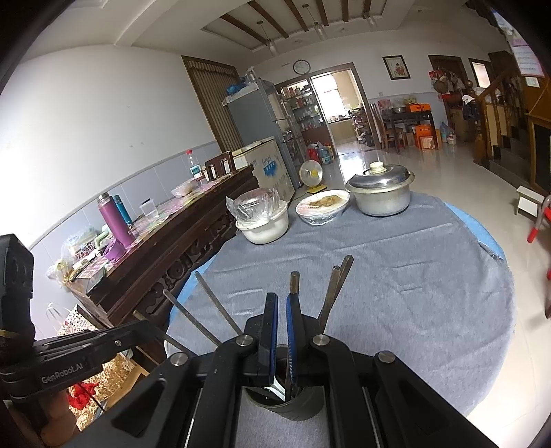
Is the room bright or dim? Bright and evenly lit
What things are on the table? A pot, bowls, and a dark container of utensils
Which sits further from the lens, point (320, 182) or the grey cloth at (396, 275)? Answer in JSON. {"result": "point (320, 182)"}
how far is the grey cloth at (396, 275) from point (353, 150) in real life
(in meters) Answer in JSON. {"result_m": 4.79}
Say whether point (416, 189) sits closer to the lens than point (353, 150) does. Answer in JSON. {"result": true}
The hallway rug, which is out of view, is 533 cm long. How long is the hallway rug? The hallway rug is 533 cm long.
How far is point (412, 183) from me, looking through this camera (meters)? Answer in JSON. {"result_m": 2.01}
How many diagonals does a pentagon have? A pentagon has five diagonals.
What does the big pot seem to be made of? Shiny metal
